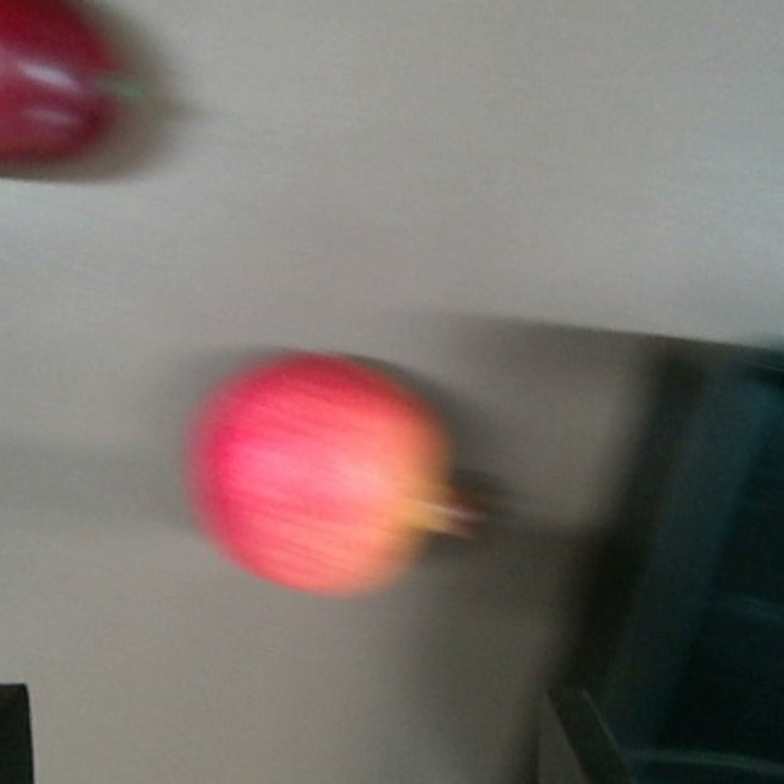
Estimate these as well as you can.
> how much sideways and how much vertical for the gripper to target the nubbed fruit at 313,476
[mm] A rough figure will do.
right by 3 mm, then up by 34 mm
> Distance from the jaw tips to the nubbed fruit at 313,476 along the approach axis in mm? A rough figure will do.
91 mm
